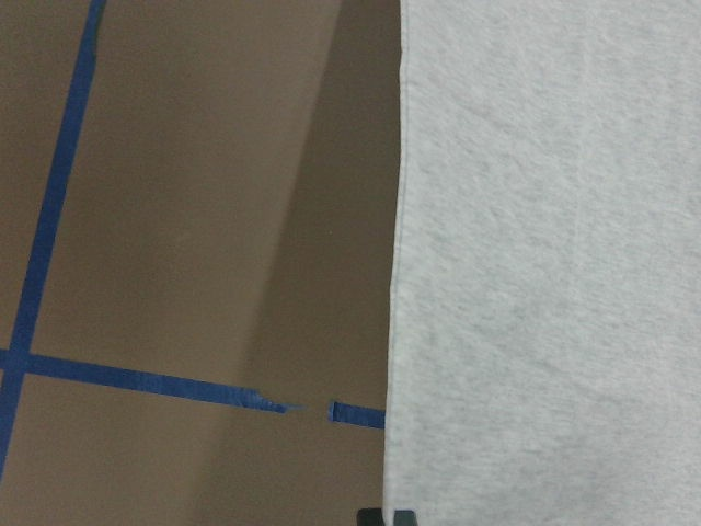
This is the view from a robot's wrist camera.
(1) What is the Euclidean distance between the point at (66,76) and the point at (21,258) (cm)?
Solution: 9.7
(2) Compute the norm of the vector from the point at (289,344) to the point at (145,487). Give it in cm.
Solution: 9.9
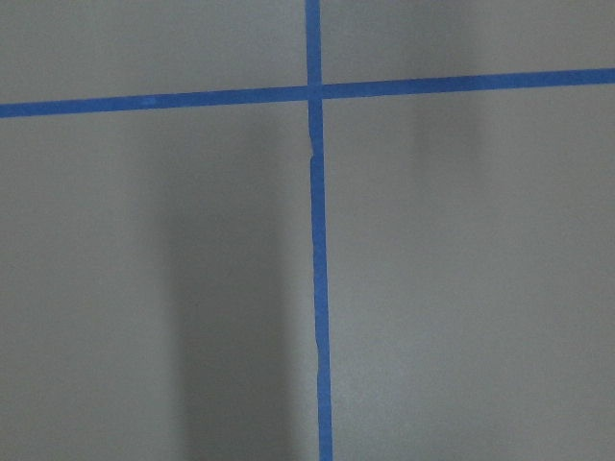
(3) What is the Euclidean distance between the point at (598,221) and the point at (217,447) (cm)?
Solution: 32.1
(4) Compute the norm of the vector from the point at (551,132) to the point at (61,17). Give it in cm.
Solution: 35.5
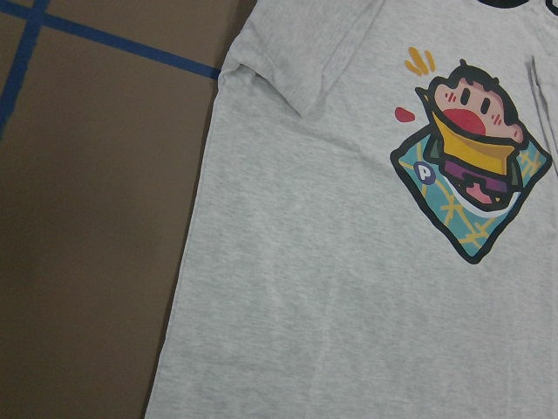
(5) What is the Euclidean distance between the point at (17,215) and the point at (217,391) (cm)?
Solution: 17.8
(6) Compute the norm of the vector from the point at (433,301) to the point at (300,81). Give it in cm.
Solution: 22.5
